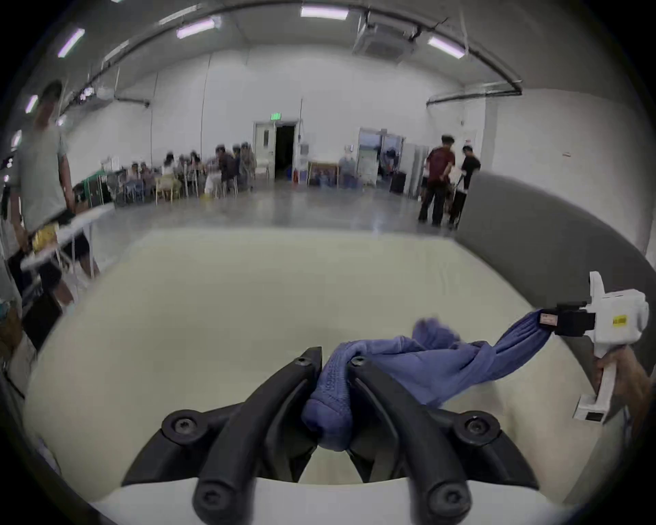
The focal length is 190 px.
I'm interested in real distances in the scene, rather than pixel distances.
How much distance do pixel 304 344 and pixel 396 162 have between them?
7720 mm

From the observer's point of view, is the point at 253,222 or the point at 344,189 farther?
the point at 344,189

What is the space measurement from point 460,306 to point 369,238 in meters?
0.56

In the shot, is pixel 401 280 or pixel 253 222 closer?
pixel 401 280

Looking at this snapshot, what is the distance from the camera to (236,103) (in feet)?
14.72

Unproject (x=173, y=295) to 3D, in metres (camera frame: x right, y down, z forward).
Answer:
(-0.482, 0.101, 0.476)

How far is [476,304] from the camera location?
569 mm

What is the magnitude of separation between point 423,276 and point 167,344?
2.811ft

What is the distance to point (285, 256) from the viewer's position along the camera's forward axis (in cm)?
75.0

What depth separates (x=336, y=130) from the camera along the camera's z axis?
5469mm

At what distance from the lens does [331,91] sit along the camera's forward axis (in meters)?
4.73

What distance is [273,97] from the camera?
4.61m

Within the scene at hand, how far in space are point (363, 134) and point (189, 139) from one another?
6120mm

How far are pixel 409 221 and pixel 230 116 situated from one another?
250.99 inches

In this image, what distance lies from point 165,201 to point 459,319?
574.1 cm

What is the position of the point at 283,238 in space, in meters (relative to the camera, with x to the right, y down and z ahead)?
(-0.213, -0.116, 0.900)

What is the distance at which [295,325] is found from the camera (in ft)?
1.50

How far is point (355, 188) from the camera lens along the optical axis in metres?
5.86

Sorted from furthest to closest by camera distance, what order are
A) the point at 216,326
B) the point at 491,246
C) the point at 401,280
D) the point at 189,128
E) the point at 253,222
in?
the point at 189,128
the point at 253,222
the point at 491,246
the point at 401,280
the point at 216,326

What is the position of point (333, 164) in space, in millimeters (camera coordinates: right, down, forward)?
(182, -3091, 5631)

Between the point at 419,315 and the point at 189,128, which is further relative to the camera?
the point at 189,128

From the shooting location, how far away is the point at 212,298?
49.9 centimetres

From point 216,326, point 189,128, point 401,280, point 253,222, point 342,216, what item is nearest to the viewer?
point 216,326
